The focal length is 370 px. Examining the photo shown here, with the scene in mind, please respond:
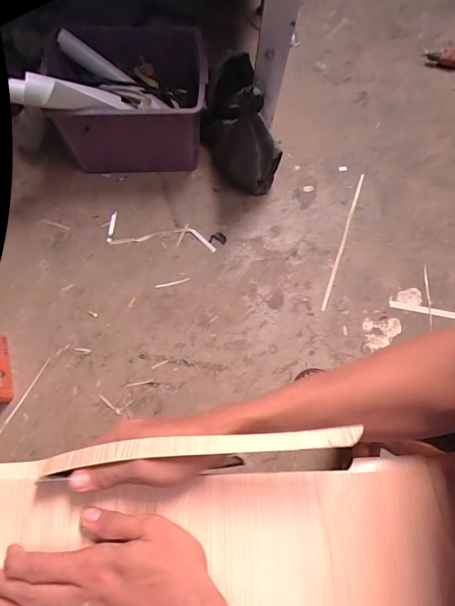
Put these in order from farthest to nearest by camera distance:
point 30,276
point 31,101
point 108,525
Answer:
point 30,276 > point 31,101 > point 108,525

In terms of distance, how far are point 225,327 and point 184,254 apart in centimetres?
31.1

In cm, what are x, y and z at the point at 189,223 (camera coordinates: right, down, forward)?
(-14.1, -29.4, 135.7)

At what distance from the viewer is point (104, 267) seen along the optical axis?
127.6cm

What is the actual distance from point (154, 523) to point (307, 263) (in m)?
1.152

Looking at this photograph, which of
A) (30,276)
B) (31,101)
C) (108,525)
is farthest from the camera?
(30,276)

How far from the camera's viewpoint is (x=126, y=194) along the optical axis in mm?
1362

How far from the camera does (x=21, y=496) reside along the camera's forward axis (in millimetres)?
305

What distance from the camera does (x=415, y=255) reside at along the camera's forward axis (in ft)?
4.450

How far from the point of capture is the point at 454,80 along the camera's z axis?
1598 mm

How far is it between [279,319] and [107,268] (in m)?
0.627

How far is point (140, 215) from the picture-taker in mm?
1367

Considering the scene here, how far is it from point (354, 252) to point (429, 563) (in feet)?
3.806

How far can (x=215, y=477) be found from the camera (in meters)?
0.311

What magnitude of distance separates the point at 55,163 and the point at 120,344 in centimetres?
71.6

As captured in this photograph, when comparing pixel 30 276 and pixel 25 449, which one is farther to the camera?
pixel 30 276

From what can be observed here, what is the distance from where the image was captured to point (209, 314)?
1264mm

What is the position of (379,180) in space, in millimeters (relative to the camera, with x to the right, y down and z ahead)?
(593, -479, 1428)

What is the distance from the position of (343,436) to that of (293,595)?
0.133m

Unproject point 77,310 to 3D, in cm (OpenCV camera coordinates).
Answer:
(-50.4, 2.6, 122.5)

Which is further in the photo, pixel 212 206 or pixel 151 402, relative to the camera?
pixel 212 206

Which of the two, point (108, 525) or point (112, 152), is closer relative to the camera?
point (108, 525)

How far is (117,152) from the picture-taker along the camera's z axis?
1268 mm
